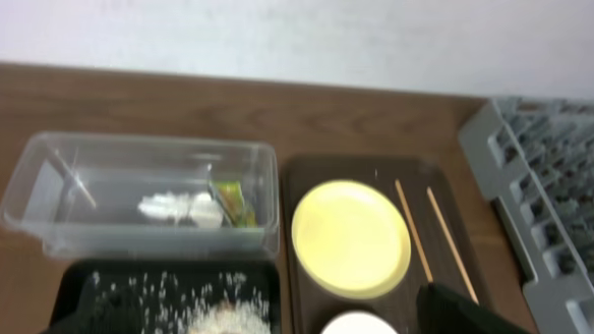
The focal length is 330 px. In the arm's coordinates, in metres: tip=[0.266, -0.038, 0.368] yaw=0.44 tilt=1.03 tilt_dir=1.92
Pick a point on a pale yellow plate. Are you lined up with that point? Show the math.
Pale yellow plate: pixel (350, 235)
Spot straight below the gripper: below the picture
Error right in the picture ≈ 0.173 m
Error up in the picture ≈ 0.187 m
Picture right, in the arm's axes = (cos(yaw), sin(yaw)) = (cos(0.44), sin(0.44)) = (0.905, 0.426)
Picture up, in the arm's axes = (-sin(yaw), cos(yaw)) = (-0.426, 0.905)
Move = error right × picture right + error up × picture up = 0.173 × (0.905, 0.426) + 0.187 × (-0.426, 0.905) = (0.077, 0.243) m
Target = tip + move = (0.266, -0.038) + (0.077, 0.243) = (0.343, 0.205) m
Length of the move = √(0.077² + 0.243²) = 0.255 m
Lined up (within 0.02 m)? 0.255 ≥ 0.02, so no
